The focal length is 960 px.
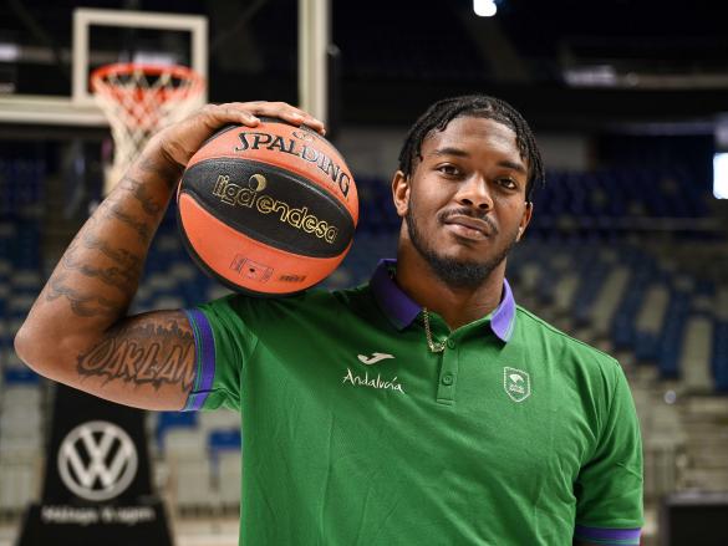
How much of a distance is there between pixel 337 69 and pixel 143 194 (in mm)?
3215

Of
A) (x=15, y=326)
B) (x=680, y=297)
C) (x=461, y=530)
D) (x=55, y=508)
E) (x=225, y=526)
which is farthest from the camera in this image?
(x=680, y=297)

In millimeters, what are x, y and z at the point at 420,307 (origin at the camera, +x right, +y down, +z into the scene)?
(99, 62, 1692)

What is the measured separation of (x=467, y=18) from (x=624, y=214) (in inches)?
206

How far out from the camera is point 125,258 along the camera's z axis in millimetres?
1596

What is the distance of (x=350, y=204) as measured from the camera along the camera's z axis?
1.74 m

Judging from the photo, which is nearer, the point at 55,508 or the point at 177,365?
the point at 177,365

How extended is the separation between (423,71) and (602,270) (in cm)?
483

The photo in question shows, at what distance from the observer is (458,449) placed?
62.2 inches

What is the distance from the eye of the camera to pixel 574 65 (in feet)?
49.0

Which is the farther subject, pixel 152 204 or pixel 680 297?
pixel 680 297

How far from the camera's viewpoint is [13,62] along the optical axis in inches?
203

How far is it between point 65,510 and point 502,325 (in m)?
4.00

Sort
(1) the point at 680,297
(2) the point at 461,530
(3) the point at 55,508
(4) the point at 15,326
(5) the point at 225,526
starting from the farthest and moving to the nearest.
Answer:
(1) the point at 680,297 → (4) the point at 15,326 → (5) the point at 225,526 → (3) the point at 55,508 → (2) the point at 461,530

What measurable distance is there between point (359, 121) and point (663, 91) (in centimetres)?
451

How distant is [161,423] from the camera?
8573mm

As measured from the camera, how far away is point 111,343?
157 centimetres

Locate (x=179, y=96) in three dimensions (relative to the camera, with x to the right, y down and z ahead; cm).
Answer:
(-98, -94, 509)

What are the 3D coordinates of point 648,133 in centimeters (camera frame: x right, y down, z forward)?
(509, -249, 1708)

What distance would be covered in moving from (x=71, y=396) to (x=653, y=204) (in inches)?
408

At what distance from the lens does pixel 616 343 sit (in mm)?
10843

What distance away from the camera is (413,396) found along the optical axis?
161 centimetres

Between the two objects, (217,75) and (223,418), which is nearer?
(217,75)
